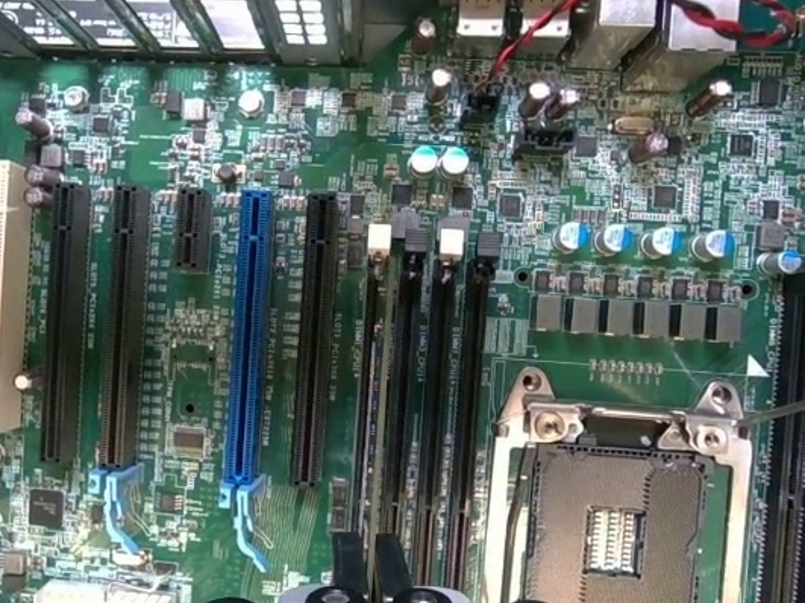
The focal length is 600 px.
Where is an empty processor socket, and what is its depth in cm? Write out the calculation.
Pixel: (616, 524)
Endpoints: (529, 525), (693, 547)
Size in pixels = sqrt((693 - 529)^2 + (547 - 525)^2) = 165 px
True size ≈ 5.0 cm
Distance from the camera = focal length * true size / size in pixels = 600 * 5.0 / 165 = 18.2 cm
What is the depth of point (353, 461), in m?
0.191
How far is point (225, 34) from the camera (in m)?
0.176
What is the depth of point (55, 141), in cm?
19.7
